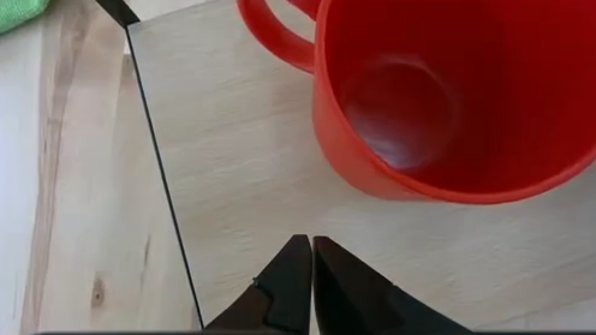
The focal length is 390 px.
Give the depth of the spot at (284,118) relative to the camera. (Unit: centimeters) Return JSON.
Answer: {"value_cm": 19.9}
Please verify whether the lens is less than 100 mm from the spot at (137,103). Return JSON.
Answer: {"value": false}
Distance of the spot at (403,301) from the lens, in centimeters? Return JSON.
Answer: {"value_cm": 6.8}
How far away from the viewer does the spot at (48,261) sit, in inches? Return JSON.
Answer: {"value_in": 9.3}
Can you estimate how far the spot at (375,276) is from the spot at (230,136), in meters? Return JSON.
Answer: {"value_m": 0.135}
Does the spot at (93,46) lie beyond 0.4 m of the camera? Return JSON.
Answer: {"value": false}
